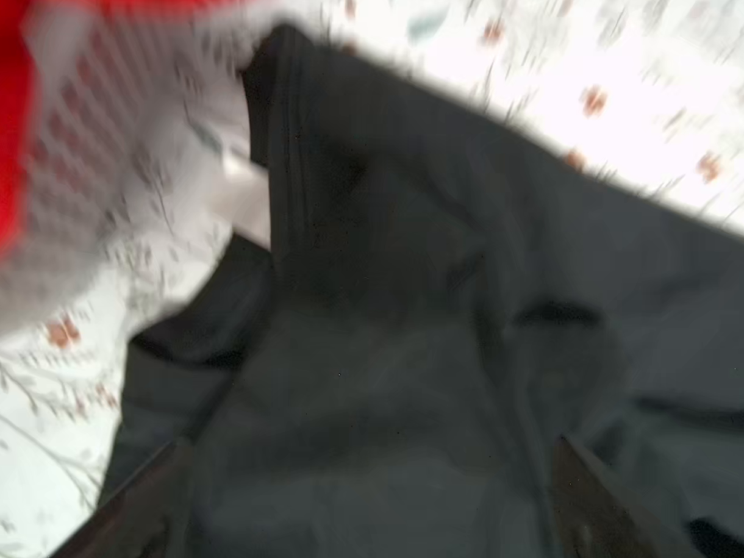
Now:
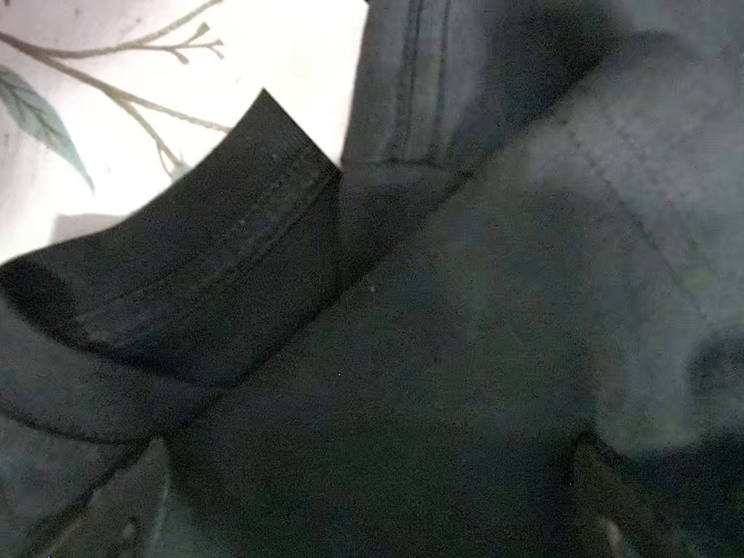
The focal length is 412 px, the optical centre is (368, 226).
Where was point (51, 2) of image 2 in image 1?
[219, 96]
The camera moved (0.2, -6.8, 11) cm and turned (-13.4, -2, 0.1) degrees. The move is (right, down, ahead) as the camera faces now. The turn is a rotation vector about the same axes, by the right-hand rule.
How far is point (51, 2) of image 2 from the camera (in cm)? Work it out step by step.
In image 1: (219, 96)
Lens distortion: small, but non-square pixels can throw off triangulation
Depth by eye: about 10.1 cm
